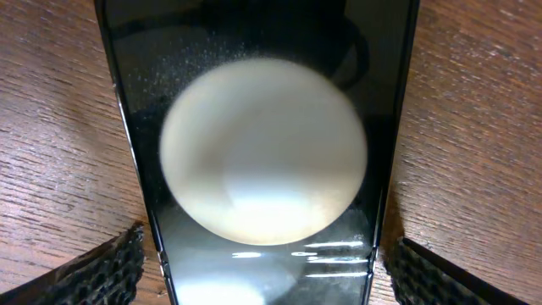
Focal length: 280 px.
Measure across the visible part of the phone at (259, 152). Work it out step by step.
True size ≈ 8.0 cm
Edge pixels: (132, 152), (393, 152)
Size in the image = 393 − 132 = 261 px
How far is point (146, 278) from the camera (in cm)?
10.7
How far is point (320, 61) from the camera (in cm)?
7.2
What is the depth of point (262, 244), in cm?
9.3
